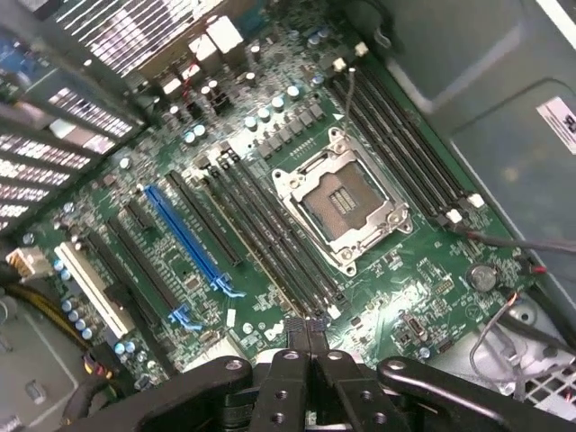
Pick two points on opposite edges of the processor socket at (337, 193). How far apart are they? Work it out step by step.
Real span ≈ 8.5 cm
Edge pixels: (309, 158), (376, 243)
Span in pixels = √((376 - 309)² + (243 - 158)²) = 108 px
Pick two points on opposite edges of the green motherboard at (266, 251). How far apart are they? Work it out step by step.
Real span ≈ 30.5 cm
Edge pixels: (122, 360), (431, 128)
Span in pixels = √((431 - 122)² + (360 - 128)²) = 386 px
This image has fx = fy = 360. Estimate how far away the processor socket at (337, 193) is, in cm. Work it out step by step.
Distance = focal length · real span / span in pixels = 360 · 8.5 / 108 = 28.3 cm
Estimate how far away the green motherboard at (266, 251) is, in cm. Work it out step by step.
Distance = focal length · real span / span in pixels = 360 · 30.5 / 386 = 28.4 cm
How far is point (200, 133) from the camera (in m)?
0.277
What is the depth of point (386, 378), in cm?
9.7
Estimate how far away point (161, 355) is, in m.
0.278
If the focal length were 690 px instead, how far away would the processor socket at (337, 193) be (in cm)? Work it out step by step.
Distance = focal length · real span / span in pixels = 690 · 8.5 / 108 = 54.3 cm
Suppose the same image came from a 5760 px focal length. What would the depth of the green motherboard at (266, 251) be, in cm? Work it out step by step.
Distance = focal length · real span / span in pixels = 5760 · 30.5 / 386 = 455.1 cm
